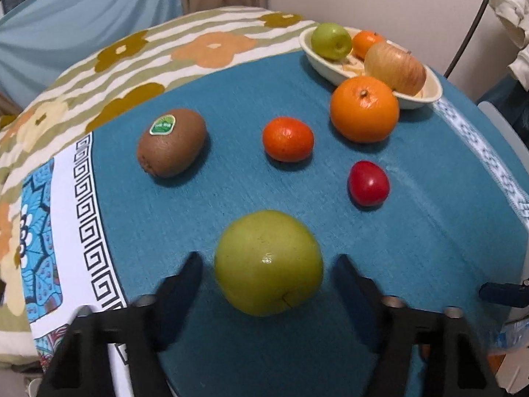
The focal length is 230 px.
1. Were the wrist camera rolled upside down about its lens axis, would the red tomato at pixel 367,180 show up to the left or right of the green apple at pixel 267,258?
left
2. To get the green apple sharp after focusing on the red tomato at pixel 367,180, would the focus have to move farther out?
no
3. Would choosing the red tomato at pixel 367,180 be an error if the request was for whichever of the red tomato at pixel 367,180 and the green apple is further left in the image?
yes
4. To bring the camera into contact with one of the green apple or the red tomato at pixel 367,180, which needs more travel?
the red tomato
